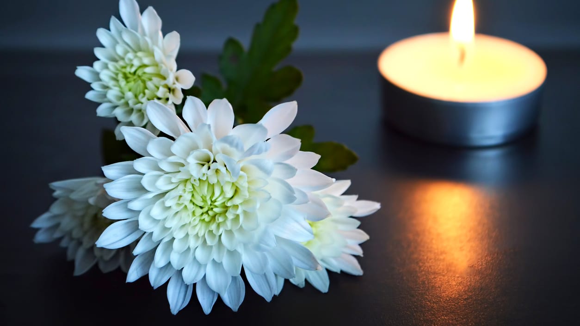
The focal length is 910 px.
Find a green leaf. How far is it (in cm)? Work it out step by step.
Location: (325, 150)
Edge pixels: (290, 129), (349, 166)
Size in the image = √((349 − 290)² + (166 − 129)²) = 70 px
Actual size ≈ 1.7 cm
Depth = focal length × actual size ÷ size in the image = 910 × 1.7 ÷ 70 = 22.1 cm
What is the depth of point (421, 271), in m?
0.215
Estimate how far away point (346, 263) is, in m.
0.209
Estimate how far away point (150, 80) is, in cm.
20.1
